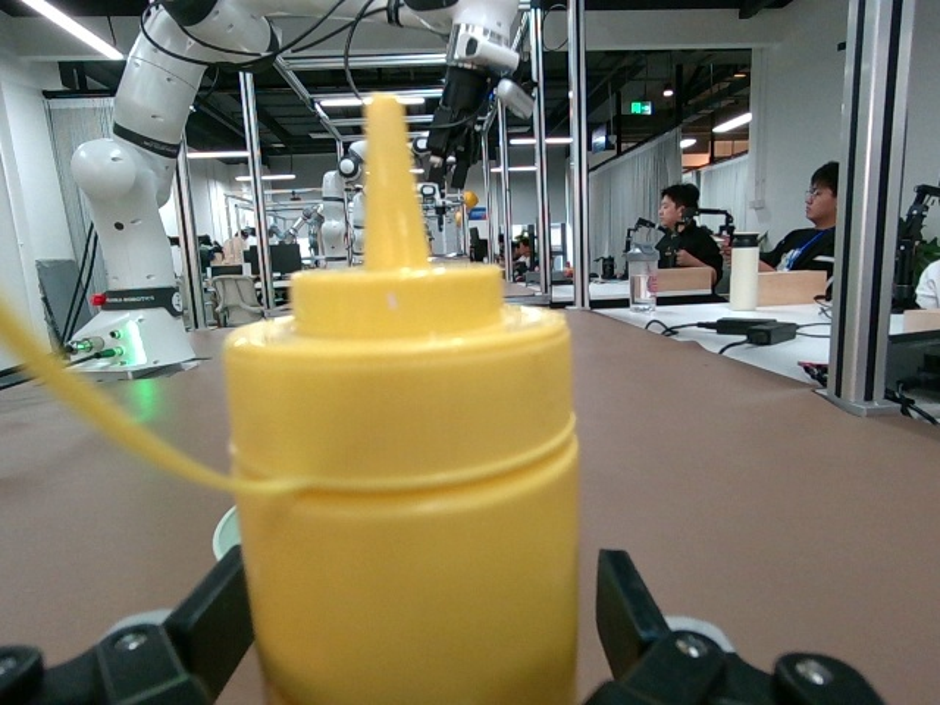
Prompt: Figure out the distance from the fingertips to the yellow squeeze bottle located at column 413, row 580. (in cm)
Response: 8

